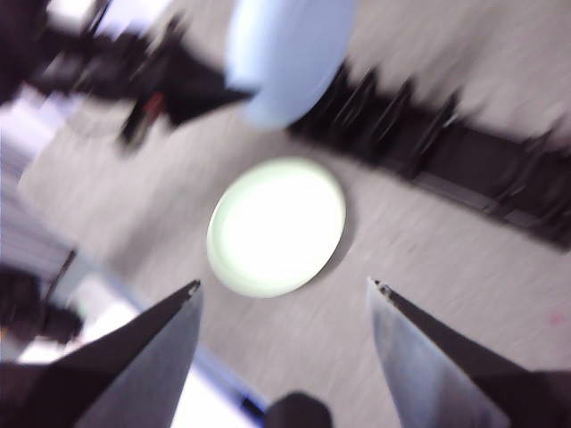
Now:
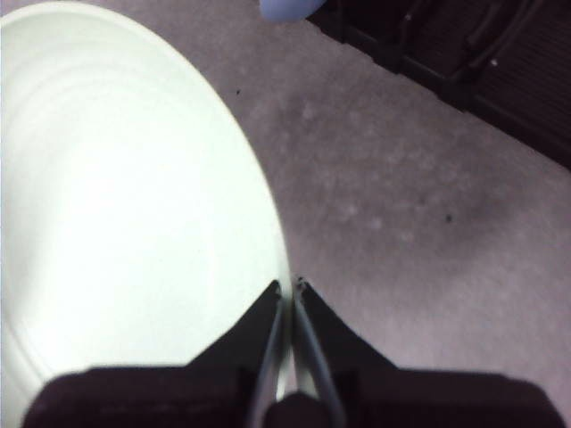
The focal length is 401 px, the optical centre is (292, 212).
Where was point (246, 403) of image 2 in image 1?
on the gripper
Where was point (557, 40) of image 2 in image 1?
[463, 148]
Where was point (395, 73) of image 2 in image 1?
[374, 171]
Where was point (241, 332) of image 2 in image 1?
on the gripper
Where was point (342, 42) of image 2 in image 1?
[342, 157]
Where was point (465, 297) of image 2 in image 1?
[426, 298]
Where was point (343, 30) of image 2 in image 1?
[342, 149]
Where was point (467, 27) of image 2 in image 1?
[412, 145]
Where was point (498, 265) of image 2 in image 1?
[445, 275]
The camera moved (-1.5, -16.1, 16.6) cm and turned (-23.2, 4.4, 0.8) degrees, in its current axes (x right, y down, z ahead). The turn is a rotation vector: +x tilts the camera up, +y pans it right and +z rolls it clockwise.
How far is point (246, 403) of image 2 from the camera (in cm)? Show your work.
Match in image 1: it moves with the camera, so can't triangulate
Depth by eye ≈ 6.8 cm
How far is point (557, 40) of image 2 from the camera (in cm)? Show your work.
Match in image 1: (463, 148)
Lens distortion: small
Corrected for the turn = (463, 148) rotated by (23.2, -4.4, -0.8) degrees = (450, -38)
Disparity in x = 450 − 557 = -107 px
Pixels from centre = 450 − 292 = 158 px
Depth = (focal length × move right − pixels from centre × move ahead) / disparity = (401 × (-1.5) − 158 × 16.6) / (-107) = (-601.5 − 2622.8) / (-107) = -3224.3 / (-107) = 30.1 cm
